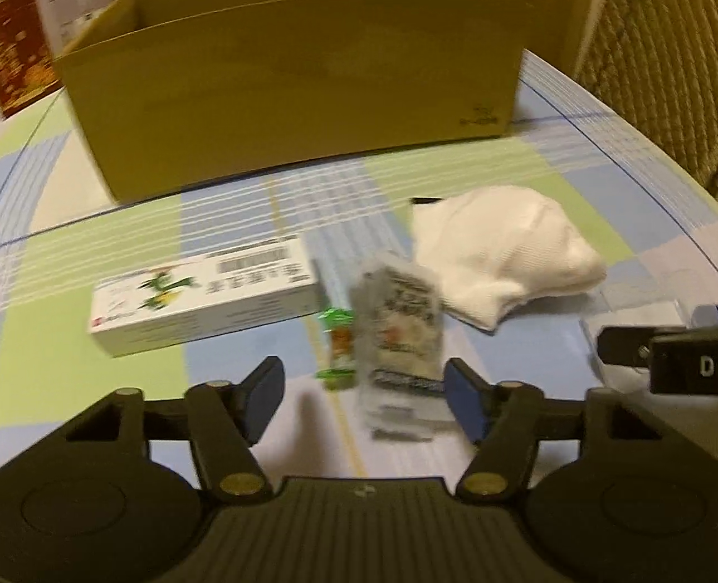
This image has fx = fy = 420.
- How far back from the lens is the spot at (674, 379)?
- 121 millimeters
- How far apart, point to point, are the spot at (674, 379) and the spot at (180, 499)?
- 161 millimeters
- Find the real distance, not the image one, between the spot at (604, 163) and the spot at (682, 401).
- 224 millimeters
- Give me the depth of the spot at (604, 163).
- 309 millimeters
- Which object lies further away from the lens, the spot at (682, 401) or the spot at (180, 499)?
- the spot at (682, 401)
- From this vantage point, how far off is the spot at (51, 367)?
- 195 millimeters
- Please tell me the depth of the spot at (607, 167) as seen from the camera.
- 306 millimeters
